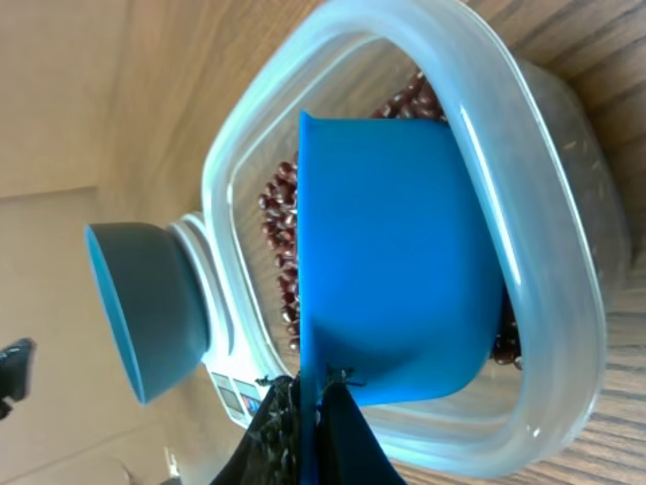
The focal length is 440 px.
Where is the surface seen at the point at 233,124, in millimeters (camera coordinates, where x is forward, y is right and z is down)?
(158, -32, -43)

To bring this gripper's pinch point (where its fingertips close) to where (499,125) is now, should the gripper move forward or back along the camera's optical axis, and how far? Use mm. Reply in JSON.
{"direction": "back", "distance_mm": 22}

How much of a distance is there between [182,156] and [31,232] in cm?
83.9

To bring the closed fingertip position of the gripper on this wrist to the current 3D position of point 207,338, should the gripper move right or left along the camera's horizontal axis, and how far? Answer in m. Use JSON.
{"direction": "left", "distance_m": 0.099}

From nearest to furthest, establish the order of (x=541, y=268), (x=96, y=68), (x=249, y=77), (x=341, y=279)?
1. (x=541, y=268)
2. (x=341, y=279)
3. (x=249, y=77)
4. (x=96, y=68)

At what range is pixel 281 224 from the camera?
195 mm

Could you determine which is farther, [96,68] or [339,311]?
[96,68]

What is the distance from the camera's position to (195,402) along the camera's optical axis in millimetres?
687

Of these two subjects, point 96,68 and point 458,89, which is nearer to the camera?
point 458,89

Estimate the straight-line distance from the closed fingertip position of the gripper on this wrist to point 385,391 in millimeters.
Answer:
17

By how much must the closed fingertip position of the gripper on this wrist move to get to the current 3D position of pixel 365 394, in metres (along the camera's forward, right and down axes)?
(0.007, 0.010, 0.001)

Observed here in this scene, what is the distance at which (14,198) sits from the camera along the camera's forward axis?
105.4 centimetres

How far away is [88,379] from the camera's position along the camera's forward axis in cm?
106.6

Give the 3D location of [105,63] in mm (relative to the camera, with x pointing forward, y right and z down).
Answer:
(607, -305, -251)

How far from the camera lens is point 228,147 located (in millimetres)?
168

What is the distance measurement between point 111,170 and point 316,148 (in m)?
0.860

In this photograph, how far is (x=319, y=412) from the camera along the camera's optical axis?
3.10 inches

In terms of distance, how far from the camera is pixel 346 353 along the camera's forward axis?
0.096 meters

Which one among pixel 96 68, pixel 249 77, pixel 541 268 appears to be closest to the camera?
pixel 541 268

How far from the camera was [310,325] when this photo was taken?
0.094 meters

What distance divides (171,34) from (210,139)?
0.364 ft

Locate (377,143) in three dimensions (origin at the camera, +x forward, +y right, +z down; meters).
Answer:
(0.106, 0.013, -0.024)

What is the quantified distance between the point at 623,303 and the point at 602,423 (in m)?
0.045

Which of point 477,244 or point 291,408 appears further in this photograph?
point 477,244

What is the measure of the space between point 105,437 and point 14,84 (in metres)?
0.844

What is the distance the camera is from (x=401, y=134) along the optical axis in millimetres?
109

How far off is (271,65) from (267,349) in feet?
0.406
